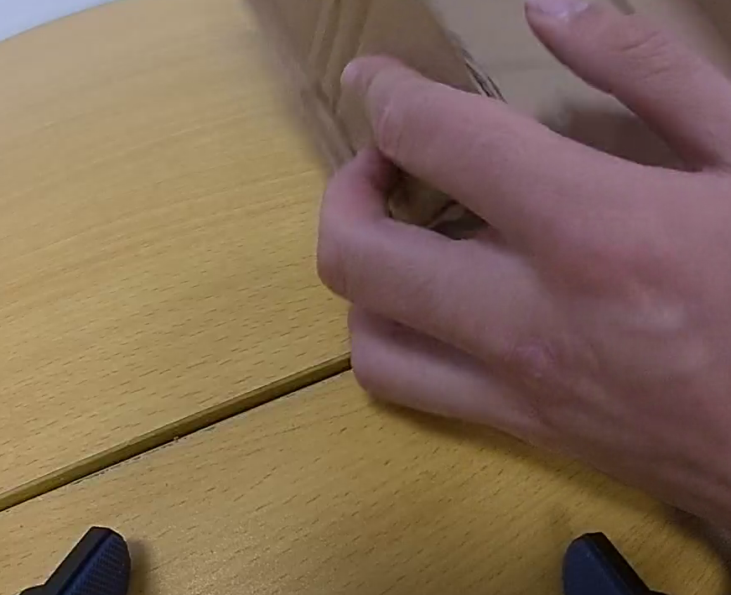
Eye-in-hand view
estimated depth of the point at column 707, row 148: 7.7 cm
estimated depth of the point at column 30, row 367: 13.6 cm
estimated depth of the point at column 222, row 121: 25.0 cm
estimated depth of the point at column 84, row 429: 12.2 cm
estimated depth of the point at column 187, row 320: 15.0 cm
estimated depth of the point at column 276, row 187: 20.3 cm
